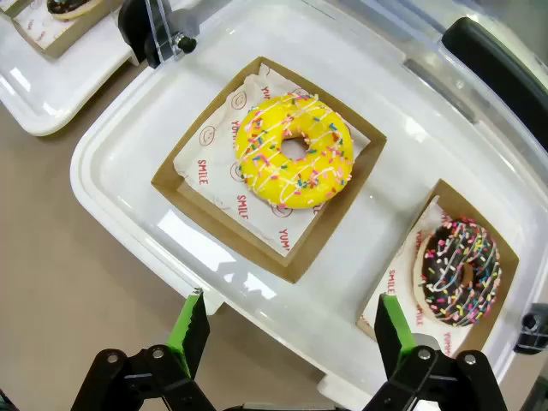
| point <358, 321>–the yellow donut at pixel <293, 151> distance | 14.7 centimetres. |
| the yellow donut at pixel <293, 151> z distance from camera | 24.8 centimetres. |
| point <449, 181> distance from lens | 27.1 centimetres. |
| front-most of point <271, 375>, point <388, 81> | Point <271, 375>. |
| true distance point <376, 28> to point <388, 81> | 6.2 centimetres. |
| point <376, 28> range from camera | 27.7 centimetres. |
